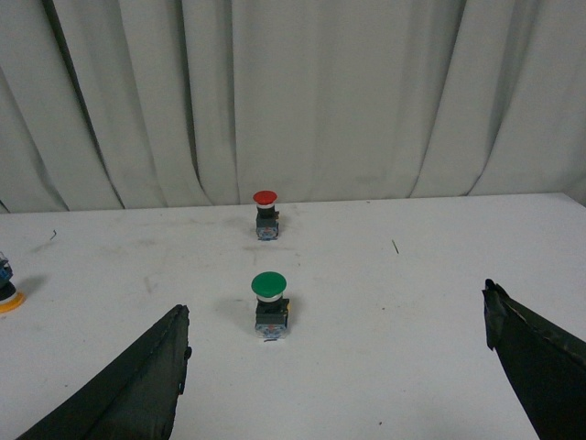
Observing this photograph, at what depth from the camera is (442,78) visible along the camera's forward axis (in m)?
0.577

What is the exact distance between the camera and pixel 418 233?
0.613m

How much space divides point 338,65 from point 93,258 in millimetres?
489

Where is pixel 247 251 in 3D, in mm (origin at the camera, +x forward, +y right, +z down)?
(581, -73, 43)

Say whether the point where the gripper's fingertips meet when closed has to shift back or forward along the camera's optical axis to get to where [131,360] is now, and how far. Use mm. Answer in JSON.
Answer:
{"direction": "back", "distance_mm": 24}

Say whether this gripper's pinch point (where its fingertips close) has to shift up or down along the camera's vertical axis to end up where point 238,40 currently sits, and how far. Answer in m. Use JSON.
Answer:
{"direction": "up", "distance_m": 0.290}

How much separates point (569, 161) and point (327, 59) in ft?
1.658

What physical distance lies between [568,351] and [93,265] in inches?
24.09

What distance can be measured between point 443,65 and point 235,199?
42.5 cm

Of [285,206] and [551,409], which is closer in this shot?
[551,409]

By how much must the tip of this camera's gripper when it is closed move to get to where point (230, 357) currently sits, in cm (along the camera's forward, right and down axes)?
(30.6, -7.9, 12.5)

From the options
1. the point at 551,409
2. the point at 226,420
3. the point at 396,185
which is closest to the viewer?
the point at 551,409

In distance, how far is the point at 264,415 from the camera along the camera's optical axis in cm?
34.7

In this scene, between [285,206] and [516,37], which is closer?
[516,37]

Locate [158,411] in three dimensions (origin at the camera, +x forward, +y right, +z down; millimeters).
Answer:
(82, -31, 42)

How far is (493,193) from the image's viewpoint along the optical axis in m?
0.718

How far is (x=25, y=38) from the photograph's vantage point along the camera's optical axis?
1.735ft

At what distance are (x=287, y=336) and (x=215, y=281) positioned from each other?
0.481ft

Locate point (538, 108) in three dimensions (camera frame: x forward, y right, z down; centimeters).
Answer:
(60.4, 41.0, -19.4)

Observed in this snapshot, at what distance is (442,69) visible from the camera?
22.39 inches

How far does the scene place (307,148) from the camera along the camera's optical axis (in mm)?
639

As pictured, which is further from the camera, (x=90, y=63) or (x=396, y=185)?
(x=396, y=185)

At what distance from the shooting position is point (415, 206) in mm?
691

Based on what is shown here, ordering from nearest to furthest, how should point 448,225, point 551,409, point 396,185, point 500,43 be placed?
1. point 551,409
2. point 500,43
3. point 448,225
4. point 396,185

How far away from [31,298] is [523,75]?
2.632 ft

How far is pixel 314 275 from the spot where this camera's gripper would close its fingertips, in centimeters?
43.0

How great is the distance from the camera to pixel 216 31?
0.524 meters
